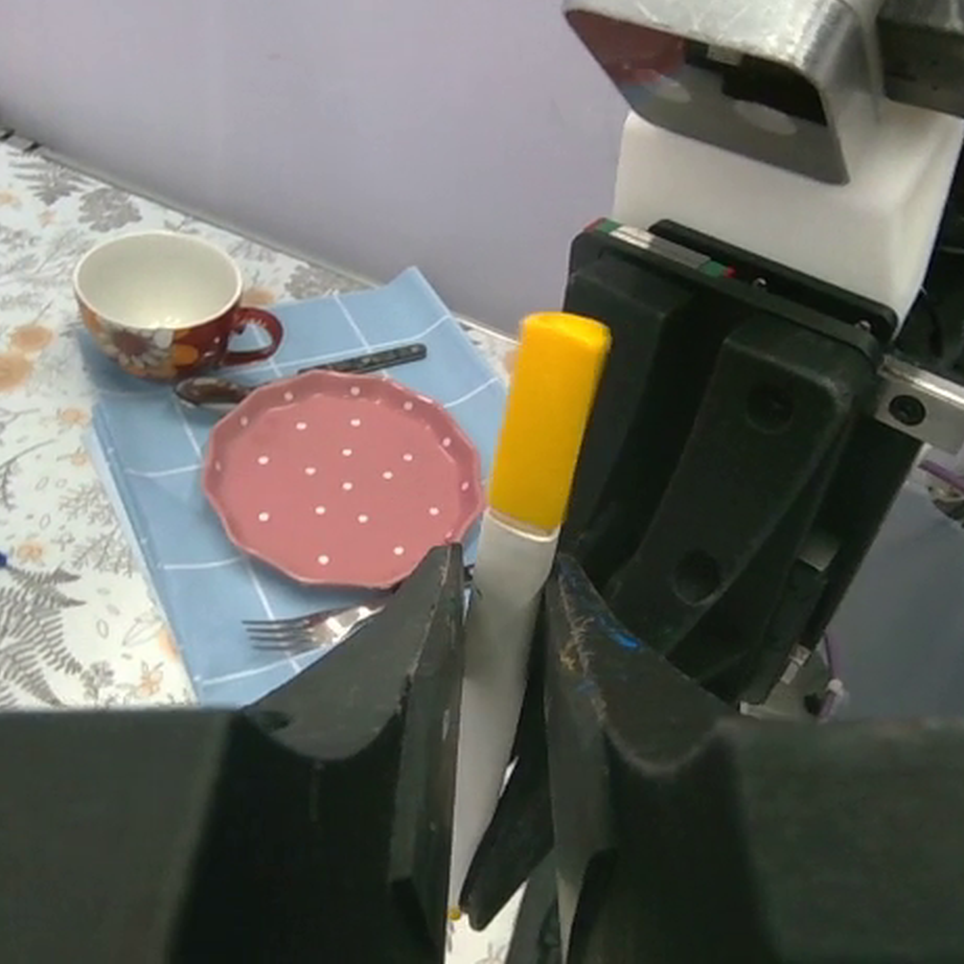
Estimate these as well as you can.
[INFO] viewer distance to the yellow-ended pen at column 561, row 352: 0.113 m
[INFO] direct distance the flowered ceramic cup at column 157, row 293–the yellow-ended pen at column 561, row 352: 0.581 m
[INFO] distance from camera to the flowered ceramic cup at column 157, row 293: 0.614 m
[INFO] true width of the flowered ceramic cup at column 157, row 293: 0.108 m
